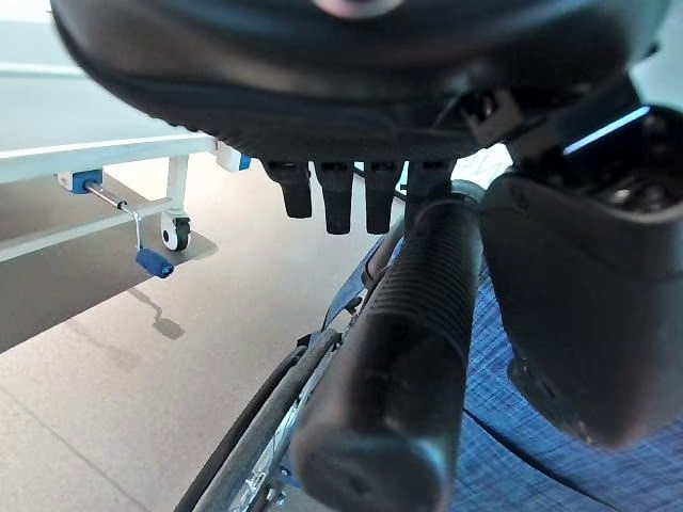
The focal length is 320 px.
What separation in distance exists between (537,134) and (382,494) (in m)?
0.068

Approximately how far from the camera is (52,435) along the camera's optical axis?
48.0 centimetres

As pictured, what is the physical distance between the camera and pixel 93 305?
0.642m

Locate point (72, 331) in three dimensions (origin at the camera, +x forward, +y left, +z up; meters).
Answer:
(0.595, 0.534, -0.118)

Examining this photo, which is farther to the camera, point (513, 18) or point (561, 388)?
point (561, 388)

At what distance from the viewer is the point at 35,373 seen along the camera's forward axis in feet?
1.727

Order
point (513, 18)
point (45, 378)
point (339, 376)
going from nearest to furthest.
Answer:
point (513, 18), point (339, 376), point (45, 378)

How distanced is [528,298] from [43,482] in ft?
2.199

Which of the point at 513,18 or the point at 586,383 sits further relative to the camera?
the point at 586,383

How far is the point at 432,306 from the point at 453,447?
0.028 metres

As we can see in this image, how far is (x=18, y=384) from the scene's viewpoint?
0.506 m

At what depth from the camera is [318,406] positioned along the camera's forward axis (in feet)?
0.198

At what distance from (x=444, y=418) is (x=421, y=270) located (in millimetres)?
36

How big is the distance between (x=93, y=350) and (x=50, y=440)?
0.158 meters

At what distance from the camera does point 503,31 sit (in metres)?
0.043

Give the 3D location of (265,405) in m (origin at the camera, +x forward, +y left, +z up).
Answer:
(0.254, 0.074, -0.109)

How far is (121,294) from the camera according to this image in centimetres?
68.7

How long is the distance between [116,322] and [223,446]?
55.6cm

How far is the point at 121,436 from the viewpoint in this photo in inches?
20.43

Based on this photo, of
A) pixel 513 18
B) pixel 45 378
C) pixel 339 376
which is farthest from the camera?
pixel 45 378

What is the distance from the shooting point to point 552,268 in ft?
0.200

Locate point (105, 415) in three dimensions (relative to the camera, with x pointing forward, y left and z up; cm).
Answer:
(52.9, 42.0, -24.4)

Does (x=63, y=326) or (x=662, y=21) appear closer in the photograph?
(x=662, y=21)
